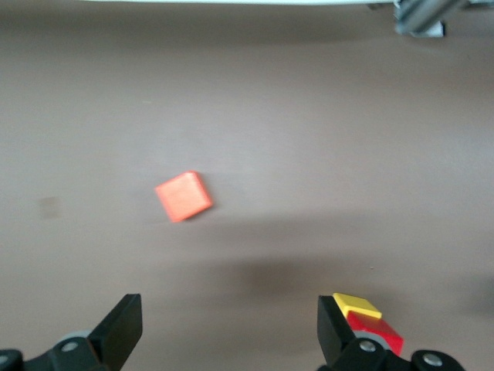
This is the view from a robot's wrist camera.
**Question:** The small yellow matte cube seen at [349, 303] — depth (cm)? Answer in a sentence.
**Answer:** It's about 39.6 cm away.

**Question:** I need the width of the orange cube seen at [184, 197]. Give it in cm. Tell me briefly.
**Answer:** Somewhere near 5.6 cm.

